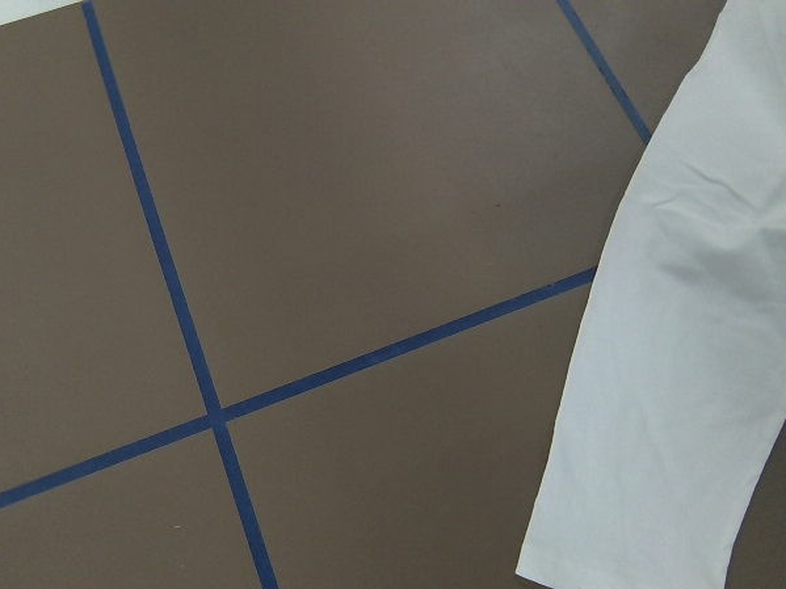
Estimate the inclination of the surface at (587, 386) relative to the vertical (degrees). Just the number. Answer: 89
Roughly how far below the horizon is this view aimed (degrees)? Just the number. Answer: 70
